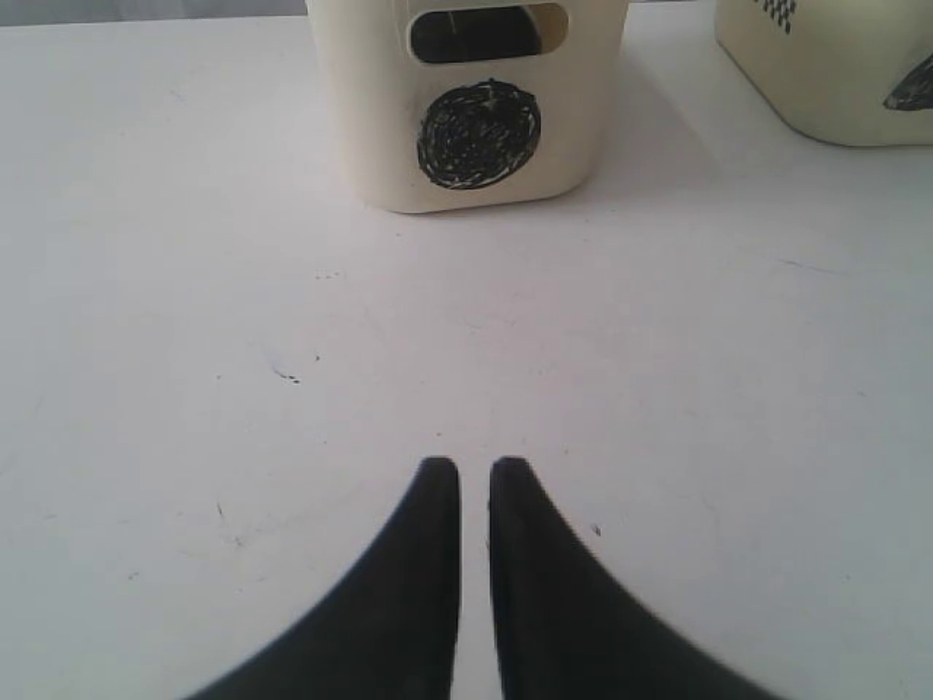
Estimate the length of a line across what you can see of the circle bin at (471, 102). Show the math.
Real size ≈ 14.8 cm
Edge pixels: (333, 106), (608, 106)
Size in the image = 608 - 333 = 275 px
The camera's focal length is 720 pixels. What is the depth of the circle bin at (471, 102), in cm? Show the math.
Depth = focal length · real size / size in the image = 720 · 14.8 / 275 = 38.7 cm
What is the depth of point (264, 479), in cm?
27.7
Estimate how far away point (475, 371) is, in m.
0.322
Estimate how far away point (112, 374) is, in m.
0.320
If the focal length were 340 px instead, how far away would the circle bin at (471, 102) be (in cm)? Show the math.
Depth = focal length · real size / size in the image = 340 · 14.8 / 275 = 18.3 cm
